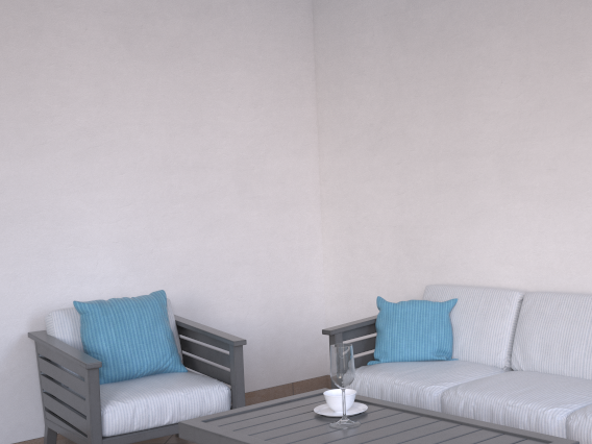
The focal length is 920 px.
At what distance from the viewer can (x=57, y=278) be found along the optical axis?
16.0ft

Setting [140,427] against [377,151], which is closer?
[140,427]

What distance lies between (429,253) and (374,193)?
1.85ft

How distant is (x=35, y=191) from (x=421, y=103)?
2.14 meters

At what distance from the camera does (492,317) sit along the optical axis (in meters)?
4.57

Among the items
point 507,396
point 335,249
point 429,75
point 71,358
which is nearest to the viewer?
point 507,396

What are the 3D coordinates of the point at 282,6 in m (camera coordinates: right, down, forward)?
(-0.08, -1.35, 5.79)

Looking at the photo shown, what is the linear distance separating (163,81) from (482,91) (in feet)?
5.87

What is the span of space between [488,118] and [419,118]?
51 centimetres

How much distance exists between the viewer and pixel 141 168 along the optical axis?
5.18m

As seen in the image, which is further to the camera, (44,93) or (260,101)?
(260,101)

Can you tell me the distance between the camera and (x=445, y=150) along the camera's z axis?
5093mm

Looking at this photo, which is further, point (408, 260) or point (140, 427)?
point (408, 260)

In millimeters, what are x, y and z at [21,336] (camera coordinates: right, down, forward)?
(-1383, 575, 4775)

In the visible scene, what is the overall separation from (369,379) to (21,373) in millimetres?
1761

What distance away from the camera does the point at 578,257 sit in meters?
4.45

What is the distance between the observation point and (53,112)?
4871mm

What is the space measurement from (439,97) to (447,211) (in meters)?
0.64

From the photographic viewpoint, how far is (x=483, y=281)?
4935 mm

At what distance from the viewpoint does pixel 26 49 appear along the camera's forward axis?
4782 millimetres

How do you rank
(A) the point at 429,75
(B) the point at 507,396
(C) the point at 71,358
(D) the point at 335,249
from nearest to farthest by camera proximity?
(B) the point at 507,396
(C) the point at 71,358
(A) the point at 429,75
(D) the point at 335,249

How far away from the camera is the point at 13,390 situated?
187 inches

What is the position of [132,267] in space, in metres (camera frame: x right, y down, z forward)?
(-0.89, 0.25, 5.16)
